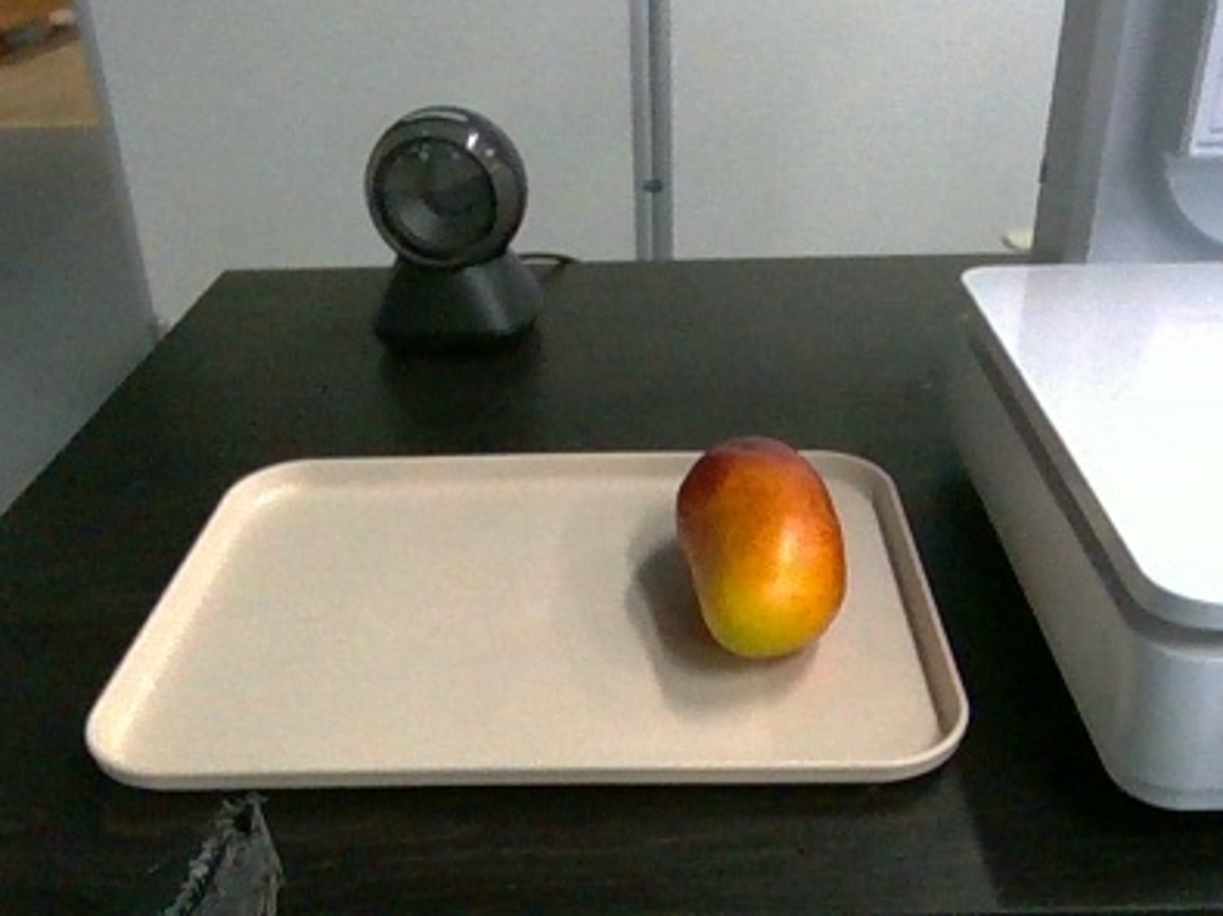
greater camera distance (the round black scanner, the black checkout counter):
the round black scanner
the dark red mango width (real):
6 centimetres
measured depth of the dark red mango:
44 centimetres
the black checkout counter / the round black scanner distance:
44 centimetres
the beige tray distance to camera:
49 centimetres
